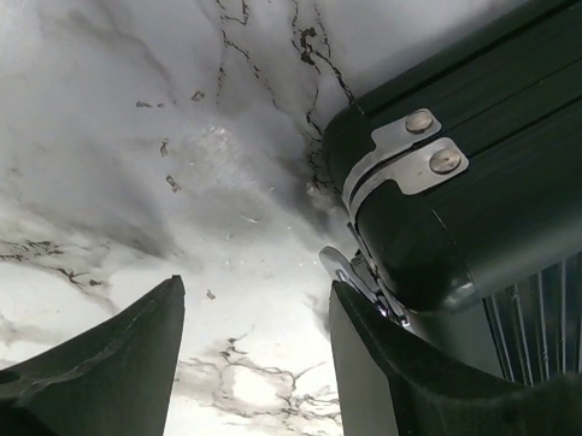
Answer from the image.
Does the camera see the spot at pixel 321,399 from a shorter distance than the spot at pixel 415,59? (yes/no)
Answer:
No
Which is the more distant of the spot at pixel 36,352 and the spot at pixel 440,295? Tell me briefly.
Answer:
The spot at pixel 36,352 is more distant.
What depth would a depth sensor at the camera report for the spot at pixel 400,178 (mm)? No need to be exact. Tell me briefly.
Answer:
Maybe 99 mm.
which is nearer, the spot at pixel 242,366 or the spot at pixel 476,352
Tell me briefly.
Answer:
Going with the spot at pixel 476,352.
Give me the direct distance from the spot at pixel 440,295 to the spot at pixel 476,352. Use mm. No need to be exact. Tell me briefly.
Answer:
Around 27 mm, point to point.
